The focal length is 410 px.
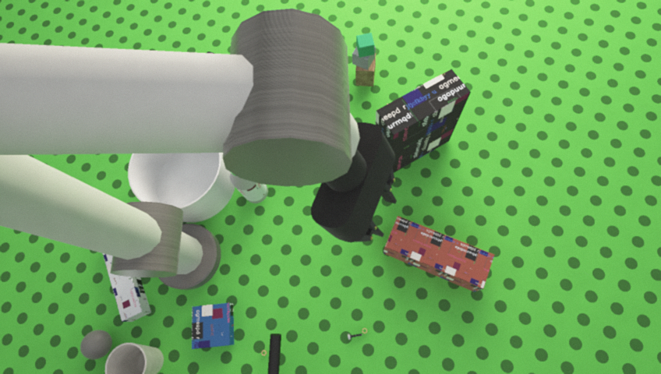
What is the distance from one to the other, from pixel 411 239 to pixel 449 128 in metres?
0.25

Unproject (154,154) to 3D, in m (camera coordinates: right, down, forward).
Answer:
(-0.403, -0.074, 0.935)

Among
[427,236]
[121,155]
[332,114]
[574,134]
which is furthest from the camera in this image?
[121,155]

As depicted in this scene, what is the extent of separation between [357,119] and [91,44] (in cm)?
77.4

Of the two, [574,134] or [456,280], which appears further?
[574,134]

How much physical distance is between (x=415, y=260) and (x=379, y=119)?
0.28 m

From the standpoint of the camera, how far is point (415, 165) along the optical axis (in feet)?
3.06

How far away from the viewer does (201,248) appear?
2.860ft

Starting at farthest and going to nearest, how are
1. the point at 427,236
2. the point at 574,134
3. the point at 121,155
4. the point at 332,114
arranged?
the point at 121,155, the point at 574,134, the point at 427,236, the point at 332,114

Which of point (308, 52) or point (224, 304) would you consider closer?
point (308, 52)

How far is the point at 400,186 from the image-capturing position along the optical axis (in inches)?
36.21

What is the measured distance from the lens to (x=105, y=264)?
91.7 cm

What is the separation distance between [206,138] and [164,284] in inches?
25.30

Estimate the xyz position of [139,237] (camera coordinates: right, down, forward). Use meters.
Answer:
(-0.297, 0.078, 0.637)

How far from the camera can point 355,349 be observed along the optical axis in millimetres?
817

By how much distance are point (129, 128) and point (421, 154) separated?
715 mm

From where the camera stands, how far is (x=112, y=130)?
0.977 feet

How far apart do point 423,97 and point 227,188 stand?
462 mm

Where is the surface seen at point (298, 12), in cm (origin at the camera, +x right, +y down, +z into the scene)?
(-2.6, -14.2, 33.2)

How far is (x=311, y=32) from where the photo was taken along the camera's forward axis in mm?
330

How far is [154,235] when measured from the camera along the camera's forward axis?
0.68m

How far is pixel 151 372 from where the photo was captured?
0.79 metres
